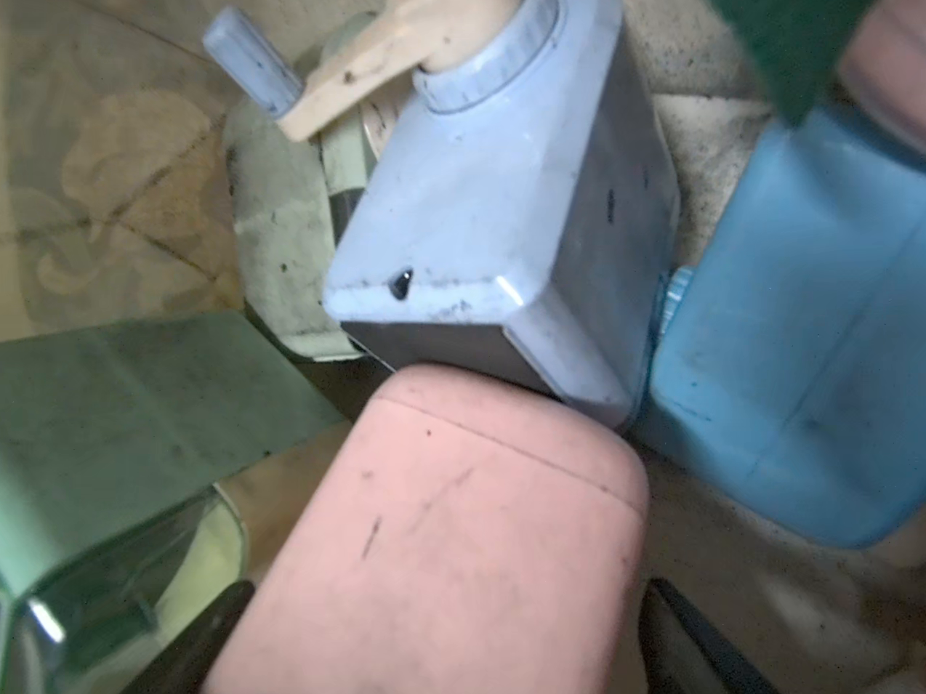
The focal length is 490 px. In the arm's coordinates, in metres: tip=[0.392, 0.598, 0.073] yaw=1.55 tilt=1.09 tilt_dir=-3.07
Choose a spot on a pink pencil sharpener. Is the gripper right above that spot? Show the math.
Pink pencil sharpener: at (431, 522)
Spot straight below the gripper: (457, 624)
Gap right in the picture ≈ 0.002 m
Gap up in the picture ≈ 0.008 m
Picture right, in the arm's axes = (cos(yaw), sin(yaw)) = (cos(1.55), sin(1.55)) = (0.021, 1.000)
Picture up, in the arm's axes = (-sin(yaw), cos(yaw)) = (-1.000, 0.021)
Move = gap right * picture right + gap up * picture up = 0.002 * (0.021, 1.000) + 0.008 * (-1.000, 0.021) = (-0.008, 0.002) m
Goal = tip + move = (0.392, 0.598) + (-0.008, 0.002) = (0.384, 0.600) m
Distance to move = sqrt((-0.008)^2 + 0.002^2) = 0.008 m
Lined up (within 0.02 m)? 0.008 < 0.02, so yes
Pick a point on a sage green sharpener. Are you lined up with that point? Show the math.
Sage green sharpener: at (69, 448)
Spot straight below the gripper: (457, 624)
Gap right in the picture ≈ -0.062 m
Gap up in the picture ≈ 0.021 m
Picture right, in the arm's axes = (cos(yaw), sin(yaw)) = (cos(1.55), sin(1.55)) = (0.021, 1.000)
Picture up, in the arm's axes = (-sin(yaw), cos(yaw)) = (-1.000, 0.021)
Move = gap right * picture right + gap up * picture up = -0.062 * (0.021, 1.000) + 0.021 * (-1.000, 0.021) = (-0.022, -0.062) m
Goal = tip + move = (0.392, 0.598) + (-0.022, -0.062) = (0.370, 0.536) m
Distance to move = sqrt((-0.022)^2 + (-0.062)^2) = 0.066 m
Lined up (within 0.02 m)? 0.066 >= 0.02, so no
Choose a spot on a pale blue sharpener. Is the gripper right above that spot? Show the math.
Pale blue sharpener: at (491, 222)
Spot straight below the gripper: (457, 624)
Gap right in the picture ≈ 0.014 m
Gap up in the picture ≈ 0.049 m
Picture right, in the arm's axes = (cos(yaw), sin(yaw)) = (cos(1.55), sin(1.55)) = (0.021, 1.000)
Picture up, in the arm's axes = (-sin(yaw), cos(yaw)) = (-1.000, 0.021)
Move = gap right * picture right + gap up * picture up = 0.014 * (0.021, 1.000) + 0.049 * (-1.000, 0.021) = (-0.049, 0.015) m
Goal = tip + move = (0.392, 0.598) + (-0.049, 0.015) = (0.343, 0.613) m
Distance to move = sqrt((-0.049)^2 + 0.015^2) = 0.051 m
Lined up (within 0.02 m)? 0.051 >= 0.02, so no
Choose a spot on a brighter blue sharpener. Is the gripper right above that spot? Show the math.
Brighter blue sharpener: at (824, 388)
Spot straight below the gripper: (457, 624)
Gap right in the picture ≈ 0.074 m
Gap up in the picture ≈ 0.035 m
Picture right, in the arm's axes = (cos(yaw), sin(yaw)) = (cos(1.55), sin(1.55)) = (0.021, 1.000)
Picture up, in the arm's axes = (-sin(yaw), cos(yaw)) = (-1.000, 0.021)
Move = gap right * picture right + gap up * picture up = 0.074 * (0.021, 1.000) + 0.035 * (-1.000, 0.021) = (-0.033, 0.075) m
Goal = tip + move = (0.392, 0.598) + (-0.033, 0.075) = (0.359, 0.673) m
Distance to move = sqrt((-0.033)^2 + 0.075^2) = 0.082 m
Lined up (within 0.02 m)? 0.082 >= 0.02, so no
